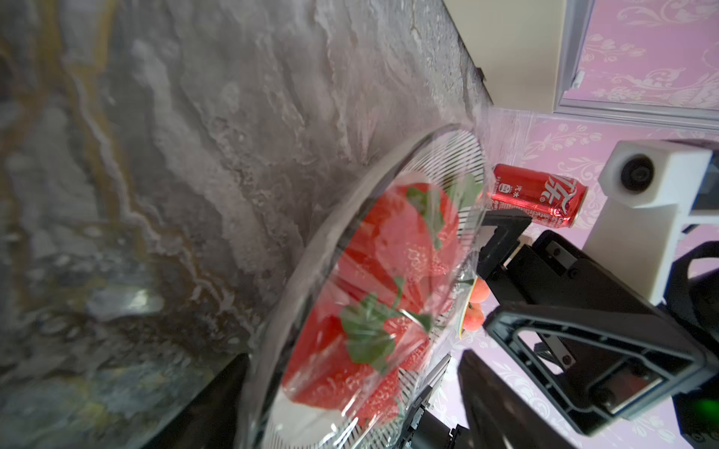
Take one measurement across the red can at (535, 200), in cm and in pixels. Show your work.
Real size ≈ 6.0 cm
Edges: (532, 218), (541, 172)
Apparent size = √((541 - 532)² + (218 - 172)²) = 47 px
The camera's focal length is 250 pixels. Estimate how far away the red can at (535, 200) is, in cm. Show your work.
Depth = focal length · real size / apparent size = 250 · 6.0 / 47 = 31.9 cm
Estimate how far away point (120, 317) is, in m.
0.066
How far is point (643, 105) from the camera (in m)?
0.606
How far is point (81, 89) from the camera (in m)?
0.049
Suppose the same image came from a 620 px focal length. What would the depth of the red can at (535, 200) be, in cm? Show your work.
Depth = focal length · real size / apparent size = 620 · 6.0 / 47 = 79.1 cm
